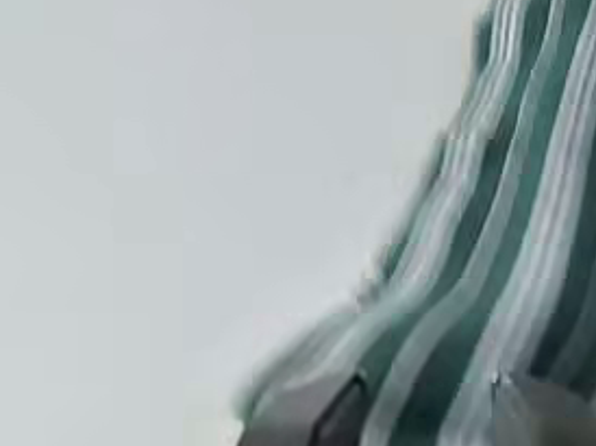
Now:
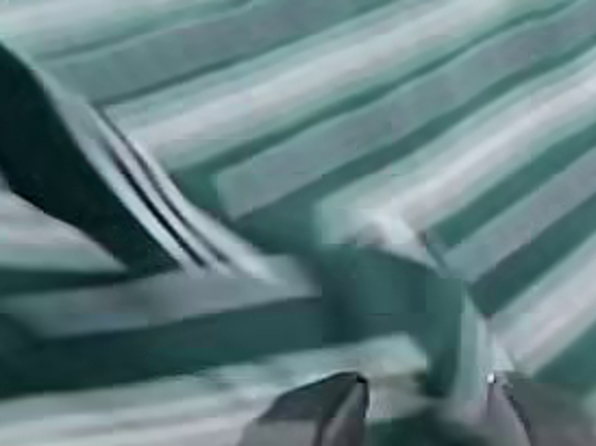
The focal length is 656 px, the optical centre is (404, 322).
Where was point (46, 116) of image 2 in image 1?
out of view
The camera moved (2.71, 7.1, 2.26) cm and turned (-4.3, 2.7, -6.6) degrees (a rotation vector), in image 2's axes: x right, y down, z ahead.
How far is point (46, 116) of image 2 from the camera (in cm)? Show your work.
In image 1: out of view, so can't triangulate
Depth by eye ≈ 13.3 cm
